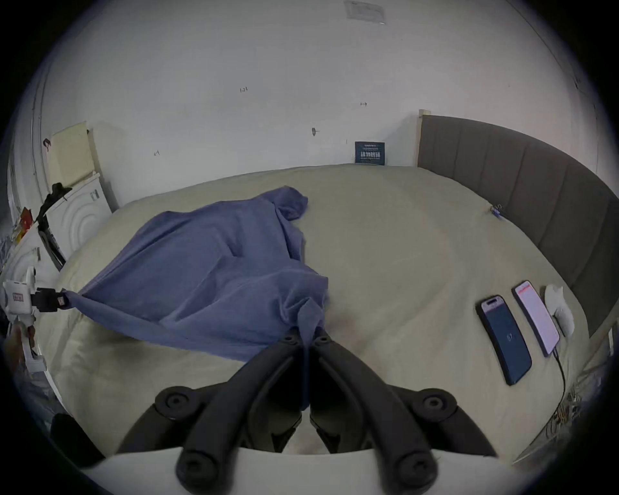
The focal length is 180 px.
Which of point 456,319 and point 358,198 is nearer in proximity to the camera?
point 456,319

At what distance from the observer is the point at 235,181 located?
0.788 meters

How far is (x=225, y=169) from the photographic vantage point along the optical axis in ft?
2.997

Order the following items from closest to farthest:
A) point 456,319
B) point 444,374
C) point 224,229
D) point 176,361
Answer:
point 444,374
point 176,361
point 456,319
point 224,229

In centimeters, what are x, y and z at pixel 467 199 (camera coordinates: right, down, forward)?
(50.6, -15.6, 42.9)

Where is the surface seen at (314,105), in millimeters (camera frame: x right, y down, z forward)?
(26, -723, 747)

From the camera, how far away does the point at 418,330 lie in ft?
0.639

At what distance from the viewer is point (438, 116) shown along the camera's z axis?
576 mm

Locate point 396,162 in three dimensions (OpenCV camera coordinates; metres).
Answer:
(0.516, -0.507, 0.937)

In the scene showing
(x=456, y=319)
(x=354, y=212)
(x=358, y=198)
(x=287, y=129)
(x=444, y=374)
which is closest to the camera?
(x=444, y=374)

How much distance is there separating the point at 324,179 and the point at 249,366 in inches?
26.65

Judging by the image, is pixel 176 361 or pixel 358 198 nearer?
pixel 176 361

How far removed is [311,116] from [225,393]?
3.394ft

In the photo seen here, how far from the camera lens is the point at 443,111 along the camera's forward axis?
0.711 m

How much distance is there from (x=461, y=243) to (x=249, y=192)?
64.6cm

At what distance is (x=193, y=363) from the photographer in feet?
0.548

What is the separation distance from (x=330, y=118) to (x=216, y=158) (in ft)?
2.164

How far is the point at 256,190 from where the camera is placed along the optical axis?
2.034ft

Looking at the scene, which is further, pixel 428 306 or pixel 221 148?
pixel 221 148

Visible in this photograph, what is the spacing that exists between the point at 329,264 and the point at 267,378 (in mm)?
247

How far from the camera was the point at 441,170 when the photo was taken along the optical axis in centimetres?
63.9

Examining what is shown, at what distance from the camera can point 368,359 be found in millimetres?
179

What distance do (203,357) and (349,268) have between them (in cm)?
24.8
